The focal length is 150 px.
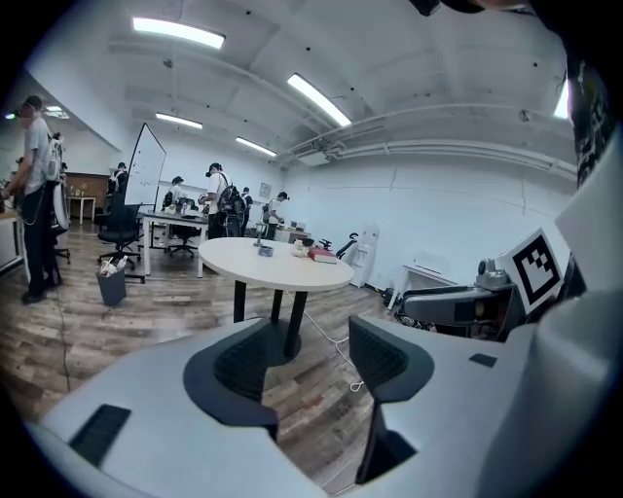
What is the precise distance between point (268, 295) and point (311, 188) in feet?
13.053

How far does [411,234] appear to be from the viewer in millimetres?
2518

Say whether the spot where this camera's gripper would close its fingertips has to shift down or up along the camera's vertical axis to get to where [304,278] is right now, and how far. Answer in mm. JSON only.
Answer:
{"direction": "down", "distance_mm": 77}

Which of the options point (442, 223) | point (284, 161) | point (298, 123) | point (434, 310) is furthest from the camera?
point (284, 161)

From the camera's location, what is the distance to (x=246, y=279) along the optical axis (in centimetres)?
50.7

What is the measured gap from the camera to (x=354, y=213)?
3.486 metres

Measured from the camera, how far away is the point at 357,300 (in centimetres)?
232.4

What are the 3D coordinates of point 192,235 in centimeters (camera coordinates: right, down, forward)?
(-216.6, -23.2, 226.0)

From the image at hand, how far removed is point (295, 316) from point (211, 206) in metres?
1.922

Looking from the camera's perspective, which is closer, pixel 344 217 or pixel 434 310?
pixel 434 310

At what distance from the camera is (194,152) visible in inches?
132.24

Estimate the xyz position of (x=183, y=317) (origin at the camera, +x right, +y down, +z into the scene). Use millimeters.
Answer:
(-1148, 623, 1008)

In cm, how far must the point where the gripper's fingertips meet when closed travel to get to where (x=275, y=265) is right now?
64.7

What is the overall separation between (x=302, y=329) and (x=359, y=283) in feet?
6.335

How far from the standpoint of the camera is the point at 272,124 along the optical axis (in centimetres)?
332.5

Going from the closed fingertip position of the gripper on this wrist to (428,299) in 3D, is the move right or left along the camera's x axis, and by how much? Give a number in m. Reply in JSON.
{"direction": "right", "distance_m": 0.126}

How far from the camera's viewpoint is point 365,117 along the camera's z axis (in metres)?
2.398

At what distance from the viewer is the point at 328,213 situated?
409.9 centimetres

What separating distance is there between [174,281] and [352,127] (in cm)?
453.5

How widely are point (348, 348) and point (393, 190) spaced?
308.8 cm

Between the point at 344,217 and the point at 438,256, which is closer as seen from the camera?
the point at 438,256

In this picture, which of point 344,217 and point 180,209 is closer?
point 180,209

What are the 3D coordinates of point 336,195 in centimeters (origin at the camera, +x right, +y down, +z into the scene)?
(70.6, -150.6, 396.2)

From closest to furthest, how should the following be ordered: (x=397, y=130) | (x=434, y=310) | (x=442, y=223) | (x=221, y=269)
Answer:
1. (x=434, y=310)
2. (x=221, y=269)
3. (x=442, y=223)
4. (x=397, y=130)

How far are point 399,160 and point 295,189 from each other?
372.9 cm

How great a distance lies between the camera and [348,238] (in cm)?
357.2

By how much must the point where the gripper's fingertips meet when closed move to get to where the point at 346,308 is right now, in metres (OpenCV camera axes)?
(0.482, 0.796, 1.845)
